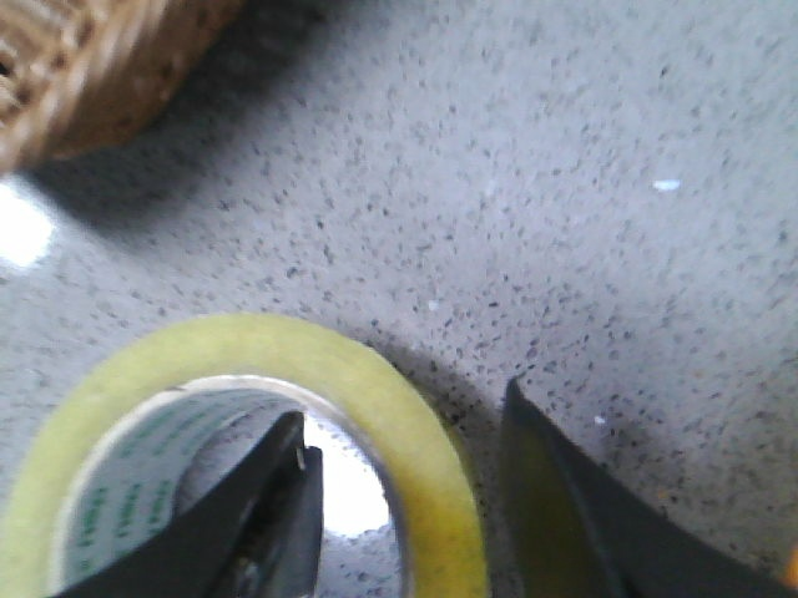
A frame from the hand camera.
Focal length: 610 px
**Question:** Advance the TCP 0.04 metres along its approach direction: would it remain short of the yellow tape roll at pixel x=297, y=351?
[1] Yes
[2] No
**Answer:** 2

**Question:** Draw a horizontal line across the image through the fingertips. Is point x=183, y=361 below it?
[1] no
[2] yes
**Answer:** 1

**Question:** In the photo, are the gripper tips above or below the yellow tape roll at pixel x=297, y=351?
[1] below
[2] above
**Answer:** 1

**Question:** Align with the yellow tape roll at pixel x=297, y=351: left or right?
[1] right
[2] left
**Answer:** 2

